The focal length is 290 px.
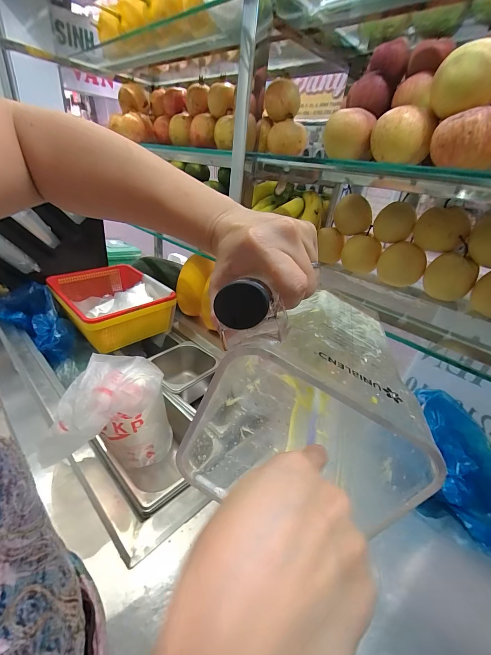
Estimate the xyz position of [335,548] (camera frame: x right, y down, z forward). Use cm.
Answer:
(3.8, 9.3, 12.2)

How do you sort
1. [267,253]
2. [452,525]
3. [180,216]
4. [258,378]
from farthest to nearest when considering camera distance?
[452,525], [258,378], [180,216], [267,253]

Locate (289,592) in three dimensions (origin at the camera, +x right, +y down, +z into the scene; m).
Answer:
(0.016, 0.096, 0.106)

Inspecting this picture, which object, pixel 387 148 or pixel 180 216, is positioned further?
pixel 387 148

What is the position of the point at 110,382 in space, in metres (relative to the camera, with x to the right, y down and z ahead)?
(-0.240, 0.097, 0.517)

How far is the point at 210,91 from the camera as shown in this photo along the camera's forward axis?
831mm

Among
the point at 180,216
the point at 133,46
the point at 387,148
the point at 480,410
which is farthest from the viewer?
the point at 133,46

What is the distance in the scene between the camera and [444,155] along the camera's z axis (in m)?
0.338

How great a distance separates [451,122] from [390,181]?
4.15 inches

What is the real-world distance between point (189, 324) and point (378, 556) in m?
0.781

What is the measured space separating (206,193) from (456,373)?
65.9cm

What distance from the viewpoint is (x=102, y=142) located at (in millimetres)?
225

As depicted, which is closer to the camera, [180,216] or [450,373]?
[180,216]

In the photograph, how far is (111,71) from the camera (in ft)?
3.083

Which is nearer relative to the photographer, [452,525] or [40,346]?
[452,525]

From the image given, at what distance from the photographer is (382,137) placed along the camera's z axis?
0.383m

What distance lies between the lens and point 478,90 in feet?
1.047

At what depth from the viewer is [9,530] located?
0.591 ft

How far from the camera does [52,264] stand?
931 mm

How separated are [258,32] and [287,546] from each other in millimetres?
801

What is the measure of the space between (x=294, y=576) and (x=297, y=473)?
4.1 centimetres

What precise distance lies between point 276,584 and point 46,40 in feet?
9.409

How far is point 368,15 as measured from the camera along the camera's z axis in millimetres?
447
